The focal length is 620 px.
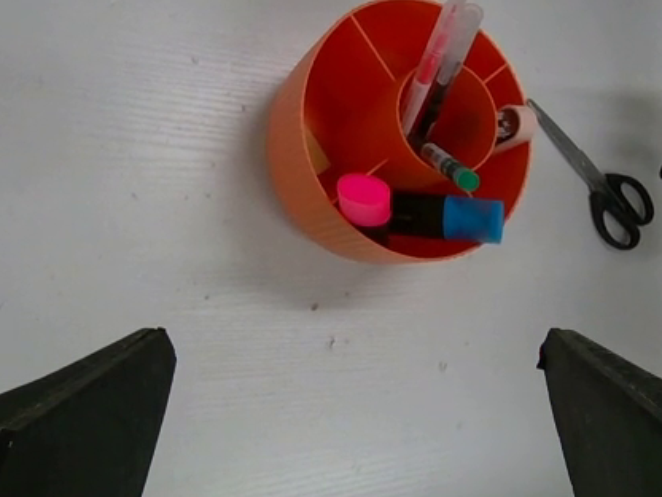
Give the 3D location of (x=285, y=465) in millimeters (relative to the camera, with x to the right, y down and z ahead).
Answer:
(-29, 141, 401)

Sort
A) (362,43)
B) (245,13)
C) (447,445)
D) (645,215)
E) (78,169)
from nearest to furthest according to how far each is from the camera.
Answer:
(362,43) → (78,169) → (245,13) → (447,445) → (645,215)

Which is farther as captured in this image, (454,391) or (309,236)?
(454,391)

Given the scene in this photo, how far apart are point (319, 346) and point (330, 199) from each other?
0.123 m

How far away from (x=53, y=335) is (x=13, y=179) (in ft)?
0.293

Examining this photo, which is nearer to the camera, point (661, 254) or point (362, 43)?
point (362, 43)

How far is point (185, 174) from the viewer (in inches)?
15.51

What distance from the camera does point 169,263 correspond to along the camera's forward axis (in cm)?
38.6

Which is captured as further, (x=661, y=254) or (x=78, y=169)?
(x=661, y=254)

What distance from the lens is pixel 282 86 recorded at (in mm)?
384

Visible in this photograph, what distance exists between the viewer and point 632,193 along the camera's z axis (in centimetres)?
52.9

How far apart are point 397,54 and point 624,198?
0.260 m

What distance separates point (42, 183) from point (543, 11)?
401 millimetres

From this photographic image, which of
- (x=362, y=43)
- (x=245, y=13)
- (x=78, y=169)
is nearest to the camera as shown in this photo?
(x=362, y=43)

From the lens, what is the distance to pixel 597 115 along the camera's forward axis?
1.714 ft

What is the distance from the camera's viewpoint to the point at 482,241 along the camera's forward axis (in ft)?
1.144

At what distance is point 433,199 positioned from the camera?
0.350 m

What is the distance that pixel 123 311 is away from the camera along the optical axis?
1.229 ft

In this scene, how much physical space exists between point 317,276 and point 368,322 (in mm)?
49

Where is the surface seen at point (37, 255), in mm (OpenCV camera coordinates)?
(-163, 4, 361)

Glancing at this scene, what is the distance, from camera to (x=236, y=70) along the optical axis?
1.348ft

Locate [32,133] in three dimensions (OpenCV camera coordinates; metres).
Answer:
(-0.167, -0.064, 0.365)

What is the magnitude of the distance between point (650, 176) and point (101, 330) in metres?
0.468
